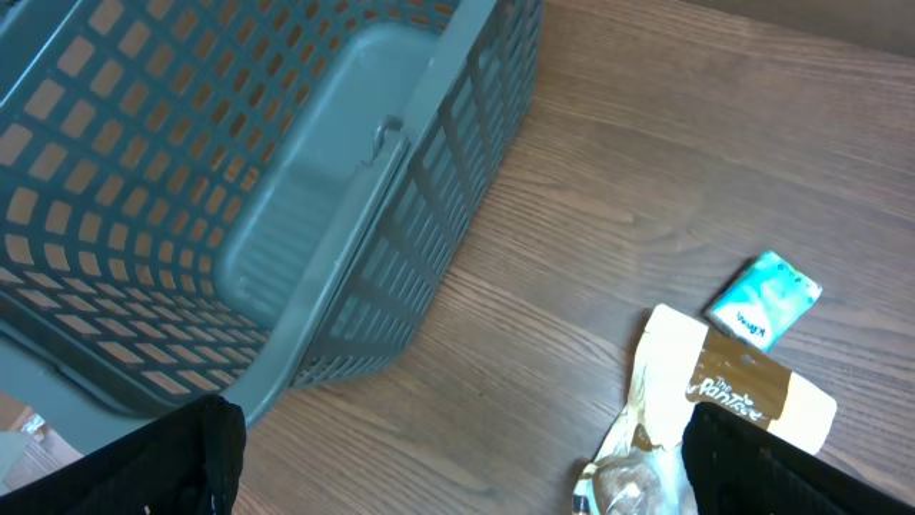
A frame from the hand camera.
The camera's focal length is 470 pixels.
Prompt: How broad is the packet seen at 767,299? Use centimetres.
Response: It's about 7.8 cm across.

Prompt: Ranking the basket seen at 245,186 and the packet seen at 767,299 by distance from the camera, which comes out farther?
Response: Farther: the basket

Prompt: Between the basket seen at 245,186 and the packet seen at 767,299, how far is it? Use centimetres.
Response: That's roughly 49.6 cm.

